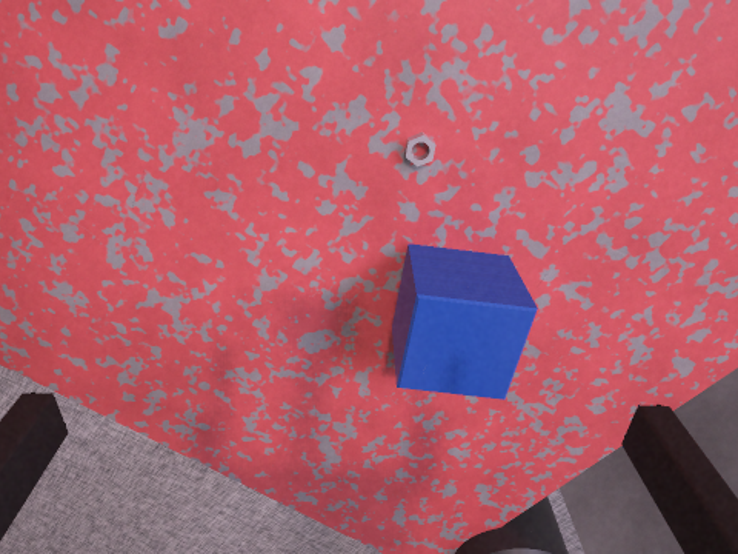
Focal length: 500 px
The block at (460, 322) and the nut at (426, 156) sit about 3 inches from each other.
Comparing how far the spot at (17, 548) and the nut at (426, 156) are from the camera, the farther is the spot at (17, 548).
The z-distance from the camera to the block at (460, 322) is 9 inches.
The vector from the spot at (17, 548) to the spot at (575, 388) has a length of 75 inches.
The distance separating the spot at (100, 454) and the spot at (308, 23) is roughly 57 inches.
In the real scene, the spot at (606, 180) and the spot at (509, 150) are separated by 2 inches, point to point.
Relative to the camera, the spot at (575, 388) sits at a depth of 12 inches.
